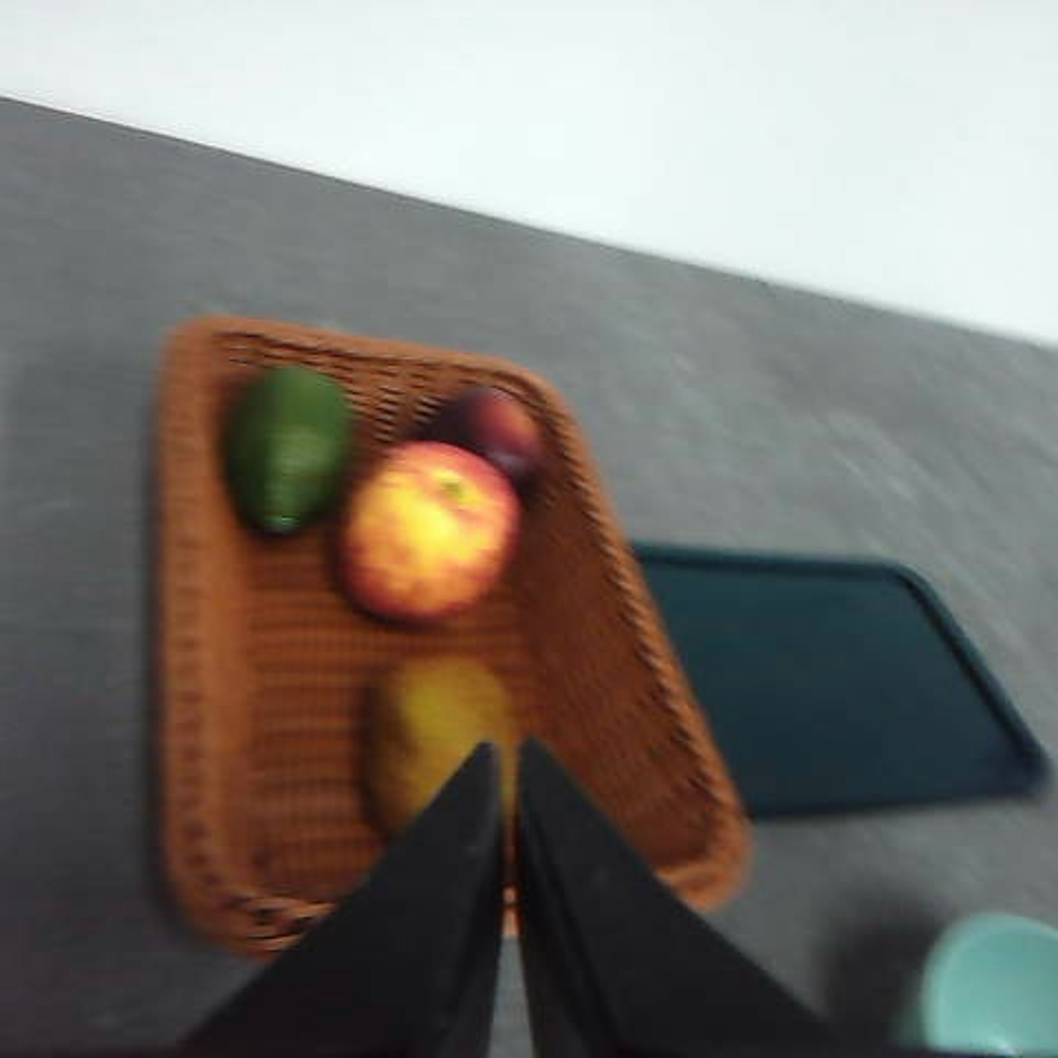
Prompt: Does the green avocado at (285, 448) measure less than 0.02 m from side to side?
Response: Nope.

Prompt: How distant is the brown-yellow oval fruit at (437, 741) from the wicker basket at (208, 728)? A rough figure will do.
Response: 0.08 m.

Prompt: What is the maximum extent of the green avocado at (285, 448)? A rough figure will do.
Response: 0.08 m.

Prompt: Which object lies further away from the lens, the brown-yellow oval fruit at (437, 741) or the green avocado at (285, 448)?
Response: The green avocado.

